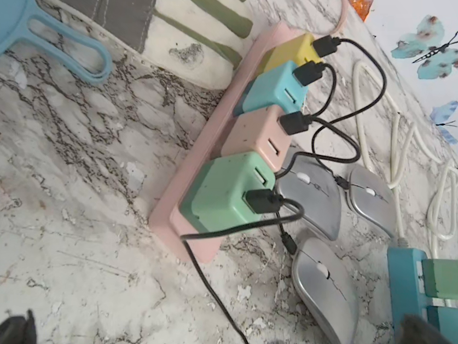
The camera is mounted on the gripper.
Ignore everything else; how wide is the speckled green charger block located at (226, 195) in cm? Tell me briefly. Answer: 4.1 cm, roughly.
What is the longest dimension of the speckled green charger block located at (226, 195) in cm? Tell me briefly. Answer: Looks like 5.8 cm.
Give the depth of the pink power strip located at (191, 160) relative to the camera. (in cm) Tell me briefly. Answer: That's 25.7 cm.
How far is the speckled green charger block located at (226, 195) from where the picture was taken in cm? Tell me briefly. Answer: It's 19.9 cm away.
